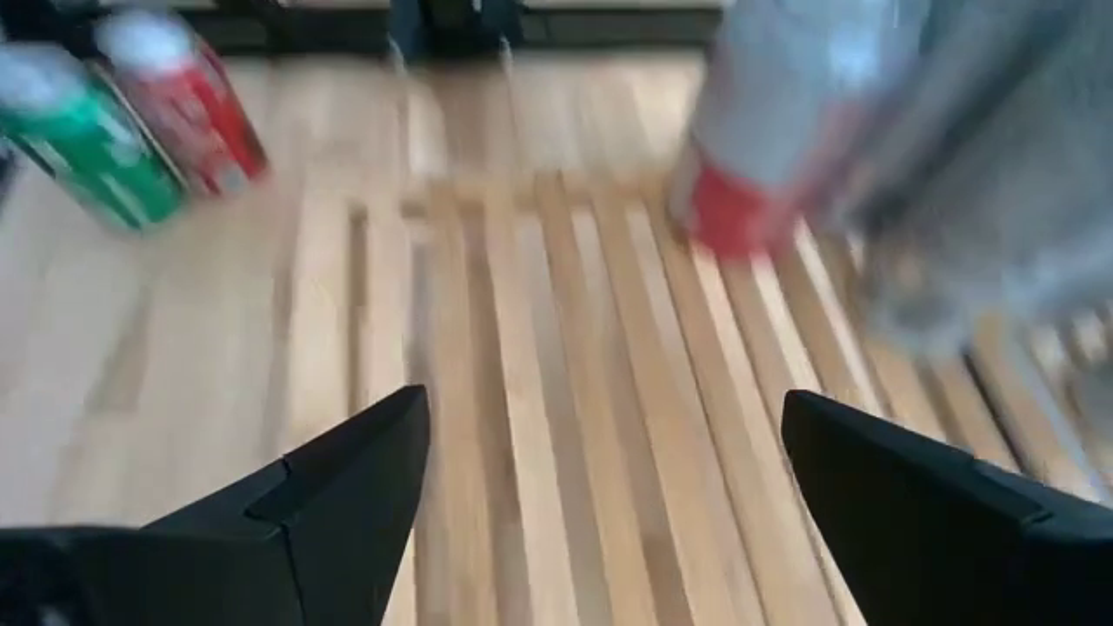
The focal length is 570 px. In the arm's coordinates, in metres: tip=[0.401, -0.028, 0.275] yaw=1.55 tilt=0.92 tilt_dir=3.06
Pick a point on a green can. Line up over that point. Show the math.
Green can: pixel (66, 122)
Where the gripper would land: (572, 528)
Offset right in the picture ≈ -0.314 m
Offset up in the picture ≈ 0.246 m
Picture right, in the arm's axes = (cos(yaw), sin(yaw)) = (cos(1.55), sin(1.55)) = (0.021, 1.000)
Picture up, in the arm's axes = (-sin(yaw), cos(yaw)) = (-1.000, 0.021)
Move = offset right × picture right + offset up × picture up = -0.314 × (0.021, 1.000) + 0.246 × (-1.000, 0.021) = (-0.253, -0.309) m
Target = tip + move = (0.401, -0.028) + (-0.253, -0.309) = (0.148, -0.337) m
Distance to move = √((-0.253)² + (-0.309)²) = 0.399 m
Lined up to begin with (within 0.02 m)? 0.399 ≥ 0.02, so no
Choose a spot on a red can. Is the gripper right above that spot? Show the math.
Red can: pixel (171, 79)
Where the gripper would land: (572, 528)
Offset right in the picture ≈ -0.264 m
Offset up in the picture ≈ 0.287 m
Picture right, in the arm's axes = (cos(yaw), sin(yaw)) = (cos(1.55), sin(1.55)) = (0.021, 1.000)
Picture up, in the arm's axes = (-sin(yaw), cos(yaw)) = (-1.000, 0.021)
Move = offset right × picture right + offset up × picture up = -0.264 × (0.021, 1.000) + 0.287 × (-1.000, 0.021) = (-0.293, -0.258) m
Target = tip + move = (0.401, -0.028) + (-0.293, -0.258) = (0.108, -0.286) m
Distance to move = √((-0.293)² + (-0.258)²) = 0.390 m
Lined up (within 0.02 m)? 0.390 ≥ 0.02, so no
